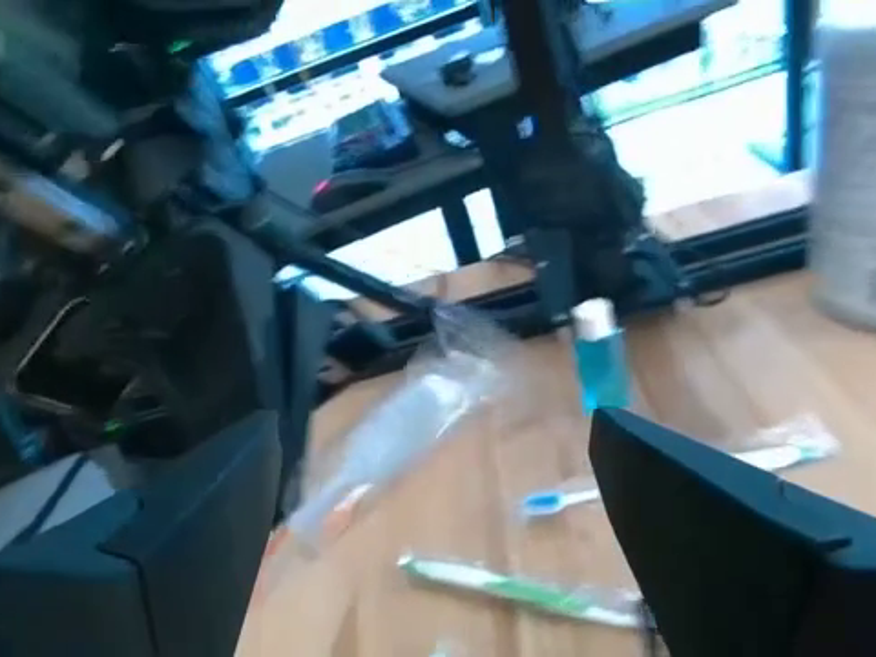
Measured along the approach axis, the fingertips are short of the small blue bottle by 11.6in.
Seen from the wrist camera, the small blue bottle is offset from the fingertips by 5.4in right.
